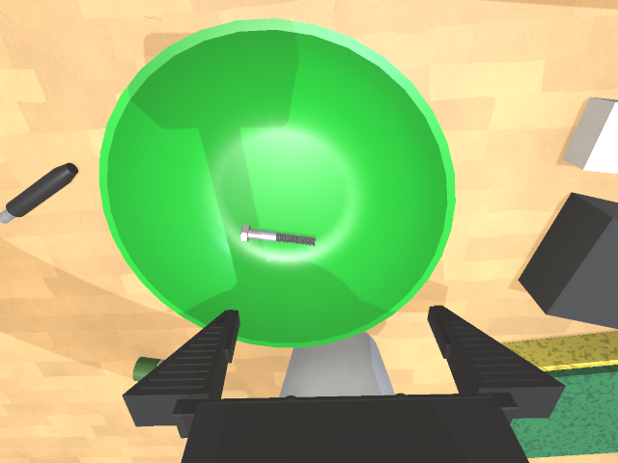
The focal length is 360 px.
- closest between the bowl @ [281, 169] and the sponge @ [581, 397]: the bowl
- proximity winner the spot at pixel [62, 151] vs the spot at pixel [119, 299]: the spot at pixel [62, 151]
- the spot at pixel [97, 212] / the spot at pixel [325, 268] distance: 119 millimeters
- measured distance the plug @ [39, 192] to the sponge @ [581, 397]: 291 millimeters
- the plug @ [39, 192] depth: 166 millimeters
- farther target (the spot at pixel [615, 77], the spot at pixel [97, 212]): the spot at pixel [97, 212]
